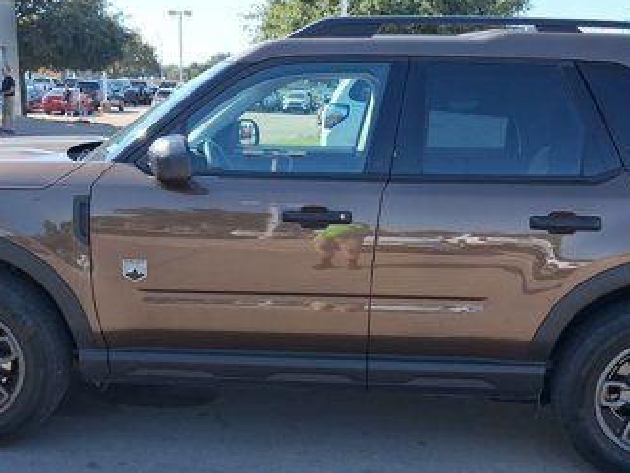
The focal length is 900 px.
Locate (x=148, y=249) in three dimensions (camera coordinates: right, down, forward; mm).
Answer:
(-728, 61, 3926)

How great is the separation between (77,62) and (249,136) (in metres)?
35.9

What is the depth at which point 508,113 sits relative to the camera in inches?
158

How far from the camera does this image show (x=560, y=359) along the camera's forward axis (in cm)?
404

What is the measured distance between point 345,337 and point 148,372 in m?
0.92

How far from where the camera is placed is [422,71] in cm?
402

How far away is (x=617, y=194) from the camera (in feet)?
12.7

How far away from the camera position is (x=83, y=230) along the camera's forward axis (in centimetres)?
394

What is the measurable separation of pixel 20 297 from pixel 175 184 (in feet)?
2.90

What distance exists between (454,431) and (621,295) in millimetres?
1122

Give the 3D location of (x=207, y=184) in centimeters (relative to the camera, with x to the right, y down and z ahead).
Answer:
(-47, -22, 392)

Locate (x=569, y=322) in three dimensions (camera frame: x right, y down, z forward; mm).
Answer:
(1137, 386, 3980)

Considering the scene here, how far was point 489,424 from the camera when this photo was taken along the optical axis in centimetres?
469

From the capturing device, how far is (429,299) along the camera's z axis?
3888 mm

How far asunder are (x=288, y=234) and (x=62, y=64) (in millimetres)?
36716

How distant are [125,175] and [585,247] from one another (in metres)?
2.02

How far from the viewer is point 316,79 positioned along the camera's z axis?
13.5 feet

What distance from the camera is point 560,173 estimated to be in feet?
12.9
